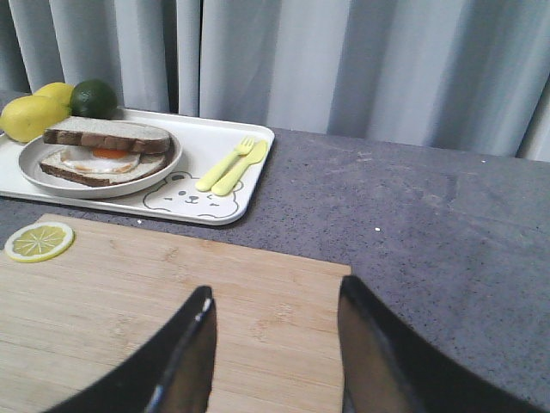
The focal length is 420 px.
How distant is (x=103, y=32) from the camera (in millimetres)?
739

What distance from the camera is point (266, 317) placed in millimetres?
351

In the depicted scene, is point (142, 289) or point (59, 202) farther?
point (59, 202)

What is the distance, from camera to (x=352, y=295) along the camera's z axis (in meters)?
0.101

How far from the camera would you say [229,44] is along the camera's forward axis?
26.63 inches

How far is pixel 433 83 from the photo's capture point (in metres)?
0.653

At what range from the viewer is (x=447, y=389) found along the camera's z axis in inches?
2.52

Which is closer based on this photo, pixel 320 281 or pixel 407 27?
pixel 320 281

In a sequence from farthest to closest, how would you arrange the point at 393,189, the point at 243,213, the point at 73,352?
the point at 393,189, the point at 243,213, the point at 73,352

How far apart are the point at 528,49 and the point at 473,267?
36.5cm

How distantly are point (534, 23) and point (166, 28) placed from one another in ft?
1.806

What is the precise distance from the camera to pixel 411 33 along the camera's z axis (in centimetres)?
64.0

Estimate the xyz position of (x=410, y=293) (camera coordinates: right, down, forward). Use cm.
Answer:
(13.2, 9.3, 40.6)

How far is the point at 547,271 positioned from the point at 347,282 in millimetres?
430

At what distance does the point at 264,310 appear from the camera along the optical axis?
1.170 feet

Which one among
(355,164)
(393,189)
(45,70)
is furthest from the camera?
(45,70)

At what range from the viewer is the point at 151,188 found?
0.530 meters

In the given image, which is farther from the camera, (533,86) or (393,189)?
(533,86)

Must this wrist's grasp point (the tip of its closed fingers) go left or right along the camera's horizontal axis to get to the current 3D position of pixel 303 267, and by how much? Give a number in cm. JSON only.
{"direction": "right", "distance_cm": 2.7}

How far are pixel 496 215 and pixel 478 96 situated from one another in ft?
0.823

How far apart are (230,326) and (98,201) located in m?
0.235

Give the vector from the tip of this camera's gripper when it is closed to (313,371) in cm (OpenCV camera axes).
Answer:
(2.7, 9.6, 19.5)

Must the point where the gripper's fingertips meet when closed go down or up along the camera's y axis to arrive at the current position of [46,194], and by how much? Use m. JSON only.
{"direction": "up", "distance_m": 0.035}

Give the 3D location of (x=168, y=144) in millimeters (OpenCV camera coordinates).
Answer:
(-135, -68, 549)

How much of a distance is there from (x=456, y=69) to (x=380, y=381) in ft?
2.183

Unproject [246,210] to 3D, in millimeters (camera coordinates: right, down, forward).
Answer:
(-31, 16, 507)

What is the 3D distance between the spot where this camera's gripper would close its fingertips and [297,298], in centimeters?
26.0
